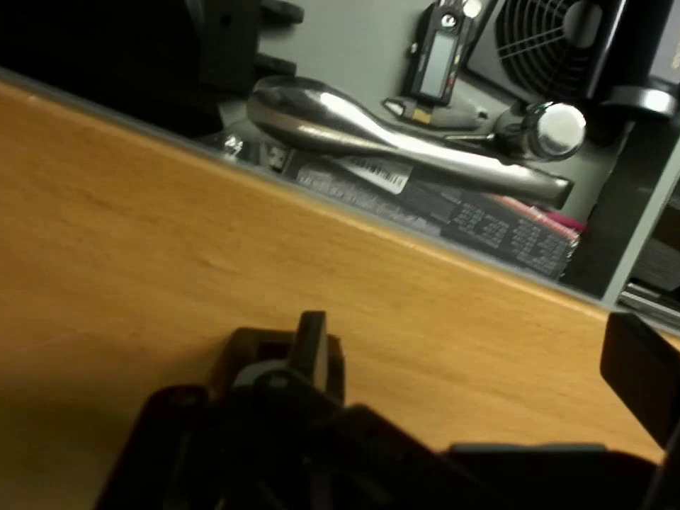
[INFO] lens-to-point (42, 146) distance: 8.1 inches
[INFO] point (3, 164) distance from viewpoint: 8.1 inches
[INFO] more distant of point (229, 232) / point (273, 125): point (273, 125)
